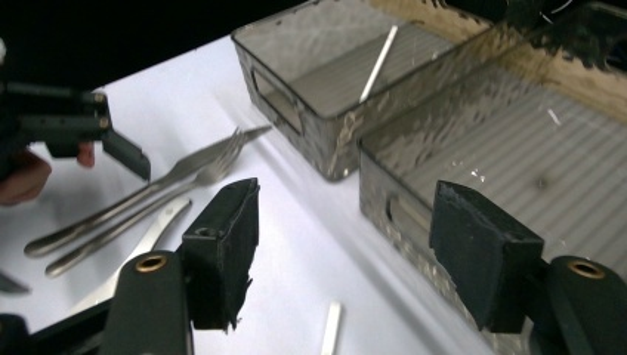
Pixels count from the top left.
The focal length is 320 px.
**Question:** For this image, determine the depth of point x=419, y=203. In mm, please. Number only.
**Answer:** 171

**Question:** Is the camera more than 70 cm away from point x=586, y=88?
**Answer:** No

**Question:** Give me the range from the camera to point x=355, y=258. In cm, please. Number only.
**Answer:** 23.5

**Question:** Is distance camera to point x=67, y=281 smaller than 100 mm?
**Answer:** No

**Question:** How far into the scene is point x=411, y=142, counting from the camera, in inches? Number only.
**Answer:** 9.7

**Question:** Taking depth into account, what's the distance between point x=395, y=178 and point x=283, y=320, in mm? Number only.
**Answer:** 120

